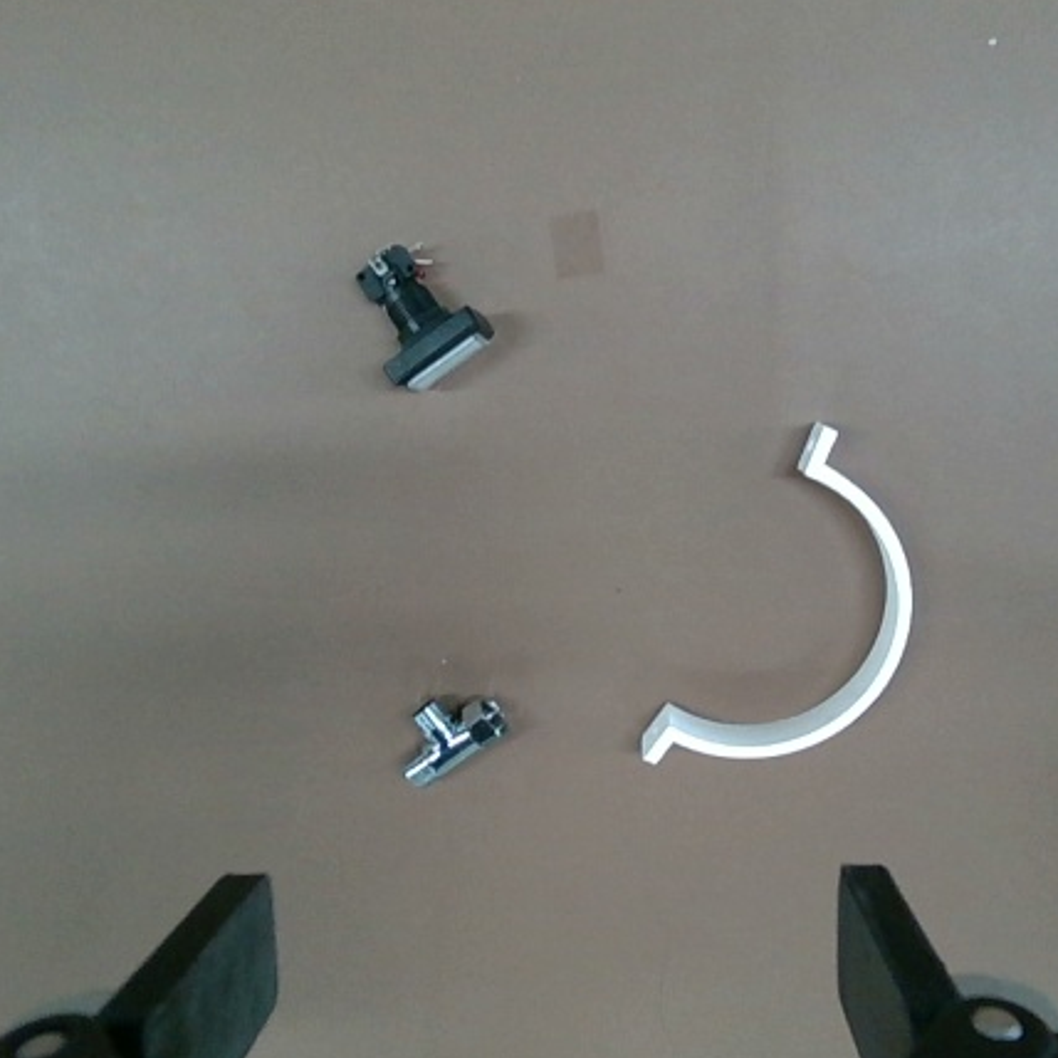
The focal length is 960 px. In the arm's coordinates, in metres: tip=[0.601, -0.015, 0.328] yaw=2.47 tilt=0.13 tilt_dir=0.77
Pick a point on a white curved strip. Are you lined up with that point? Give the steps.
White curved strip: pixel (676, 727)
Spot straight below the gripper: (611, 513)
Gap right in the image ~ 0.032 m
Gap up in the image ~ -0.113 m
Image right, in the arm's axes = (cos(yaw), sin(yaw)) = (cos(2.47), sin(2.47)) = (-0.783, 0.622)
Image up, in the arm's axes = (-sin(yaw), cos(yaw)) = (-0.622, -0.783)
Move = gap right * image right + gap up * image up = 0.032 * (-0.783, 0.622) + (-0.113) * (-0.622, -0.783) = (0.045, 0.108) m
Goal = tip + move = (0.601, -0.015) + (0.045, 0.108) = (0.646, 0.093) m
Distance to move = sqrt(0.045**2 + 0.108**2) = 0.117 m
Lined up (within 0.02 m)? 0.117 >= 0.02, so no
